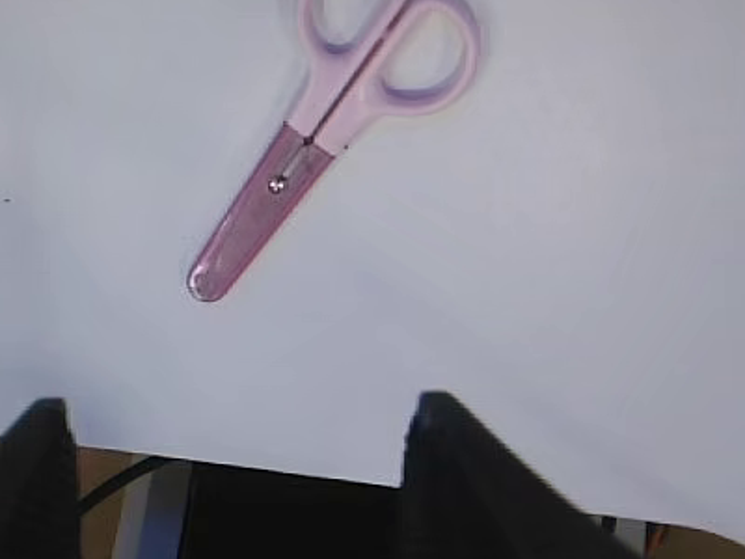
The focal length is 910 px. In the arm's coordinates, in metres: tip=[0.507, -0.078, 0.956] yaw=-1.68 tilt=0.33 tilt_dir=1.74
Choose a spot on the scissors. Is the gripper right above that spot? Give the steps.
Scissors: pixel (336, 109)
Spot straight below the gripper: (399, 55)
Offset right in the picture: about -0.015 m
Offset up in the picture: about -0.017 m
Picture right, in the arm's axes = (cos(yaw), sin(yaw)) = (cos(-1.68), sin(-1.68)) = (-0.109, -0.994)
Picture up, in the arm's axes = (-sin(yaw), cos(yaw)) = (0.994, -0.109)
Move = offset right * picture right + offset up * picture up = -0.015 * (-0.109, -0.994) + (-0.017) * (0.994, -0.109) = (-0.015, 0.017) m
New position = tip + move = (0.507, -0.078) + (-0.015, 0.017) = (0.492, -0.061) m
Length of the move = sqrt((-0.015)^2 + 0.017^2) = 0.023 m
Lined up (within 0.02 m)? 0.023 >= 0.02, so no
